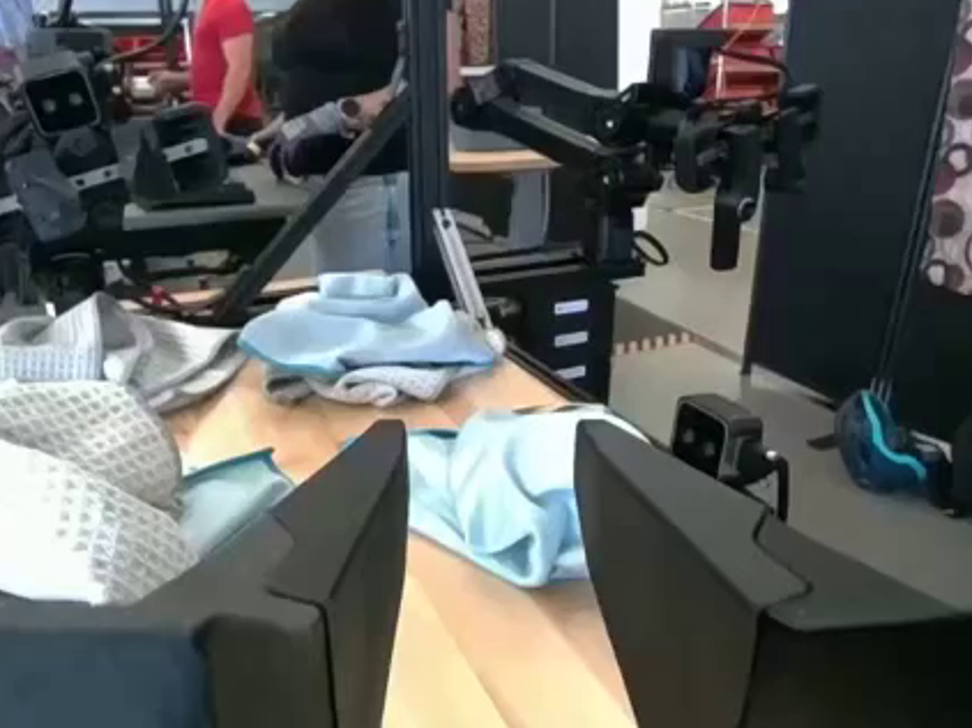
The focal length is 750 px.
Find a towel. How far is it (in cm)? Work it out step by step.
Location: (360, 346)
Edge pixels: (240, 340), (503, 340)
Size in the image = 503 - 240 = 263 px
Actual size ~ 22.9 cm
Distance = focal length * actual size / size in the image = 750 * 22.9 / 263 = 65.3 cm
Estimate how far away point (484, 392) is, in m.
0.600
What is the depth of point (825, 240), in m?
2.384
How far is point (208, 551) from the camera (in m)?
0.388
